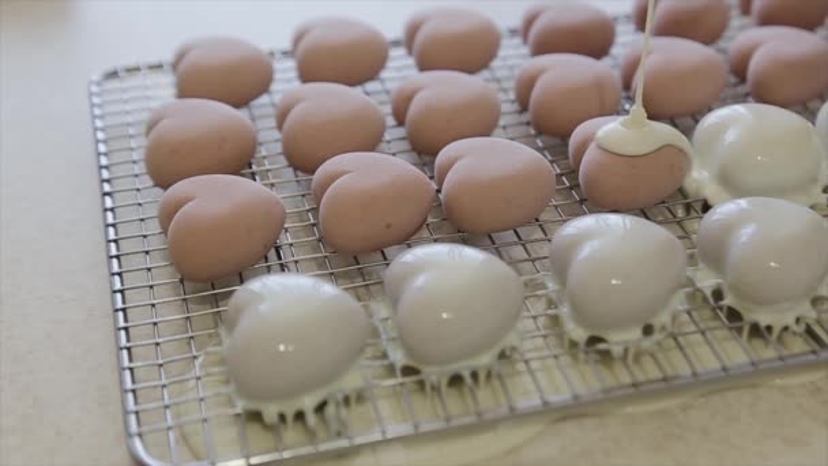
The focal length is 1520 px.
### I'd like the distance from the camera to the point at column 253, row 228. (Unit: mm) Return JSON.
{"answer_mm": 657}

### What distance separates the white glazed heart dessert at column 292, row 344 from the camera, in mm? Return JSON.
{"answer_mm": 592}

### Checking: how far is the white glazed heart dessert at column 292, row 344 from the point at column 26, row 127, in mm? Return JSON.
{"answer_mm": 289}

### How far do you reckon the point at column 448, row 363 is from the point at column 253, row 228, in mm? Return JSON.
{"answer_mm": 110}

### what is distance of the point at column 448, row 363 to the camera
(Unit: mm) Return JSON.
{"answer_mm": 610}

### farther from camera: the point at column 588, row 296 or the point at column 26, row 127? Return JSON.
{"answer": "point at column 26, row 127"}

